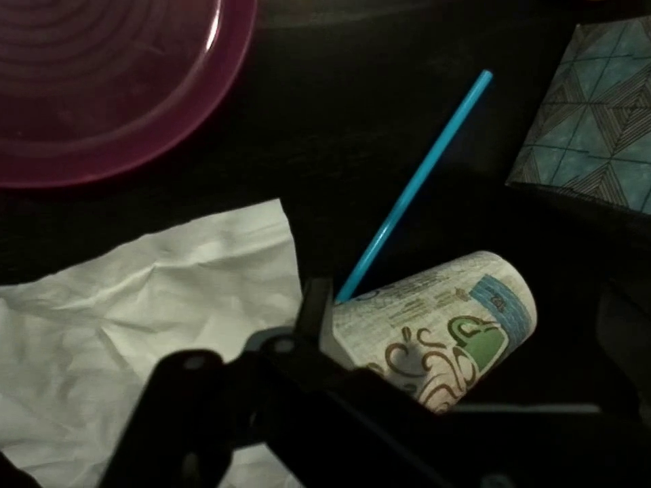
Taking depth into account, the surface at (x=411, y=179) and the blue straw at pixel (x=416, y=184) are 5 mm apart.
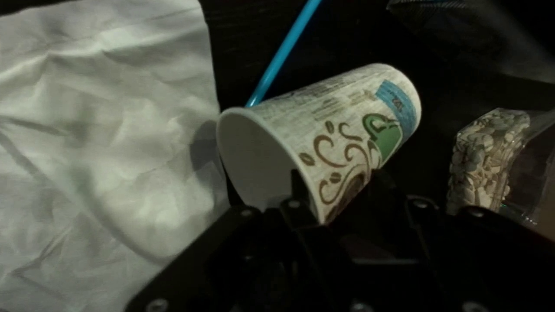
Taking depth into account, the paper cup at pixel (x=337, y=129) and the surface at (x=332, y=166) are 20 mm apart.
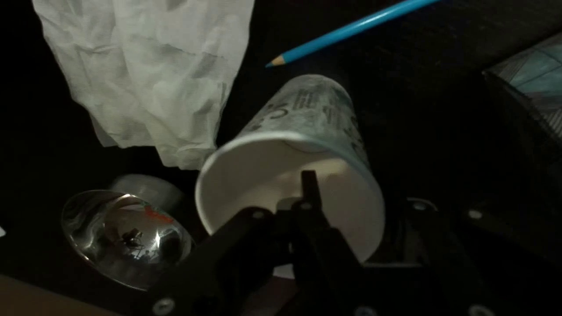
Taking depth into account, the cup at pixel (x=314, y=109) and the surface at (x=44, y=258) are 439 mm apart.
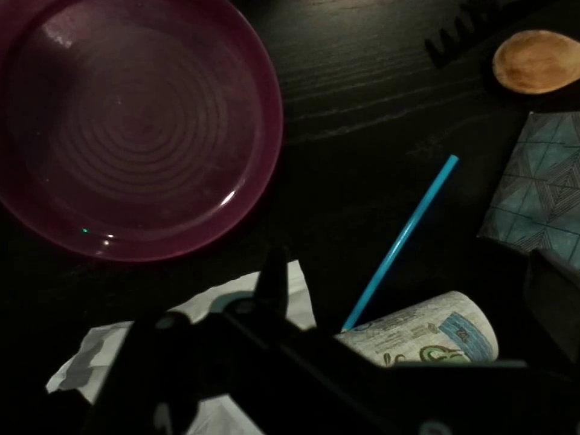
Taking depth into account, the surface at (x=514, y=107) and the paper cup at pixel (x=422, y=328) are 190 mm apart.
